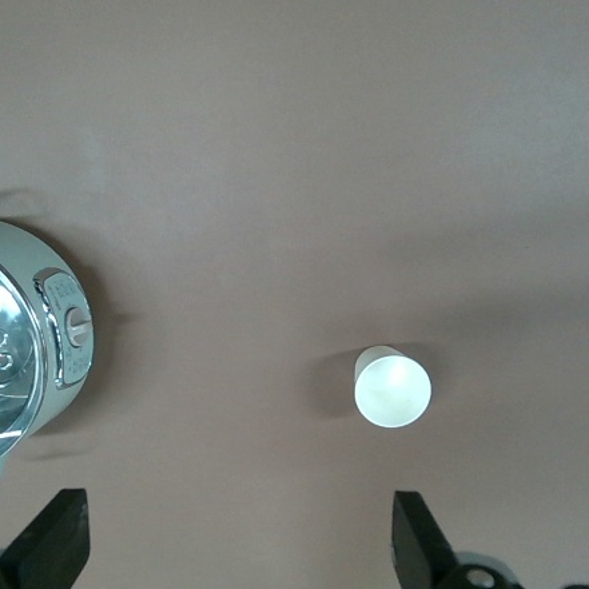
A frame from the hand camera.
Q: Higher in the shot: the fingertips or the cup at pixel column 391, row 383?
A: The cup at pixel column 391, row 383 is higher in the shot.
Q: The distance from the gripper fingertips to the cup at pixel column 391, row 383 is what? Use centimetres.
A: About 38.5 cm straight-line.
